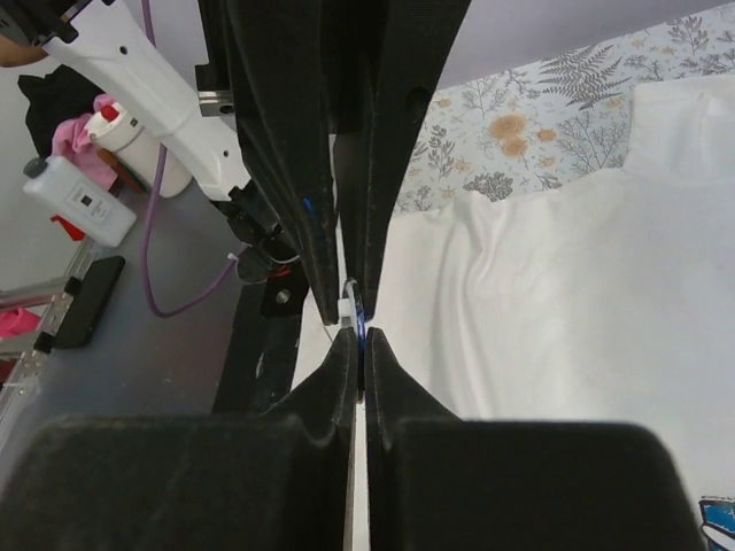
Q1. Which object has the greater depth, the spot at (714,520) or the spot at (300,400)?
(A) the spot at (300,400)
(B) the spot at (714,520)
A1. B

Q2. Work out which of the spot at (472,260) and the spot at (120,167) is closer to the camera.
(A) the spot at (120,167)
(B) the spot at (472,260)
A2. B

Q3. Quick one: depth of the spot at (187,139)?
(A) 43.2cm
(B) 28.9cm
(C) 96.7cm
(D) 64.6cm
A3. A

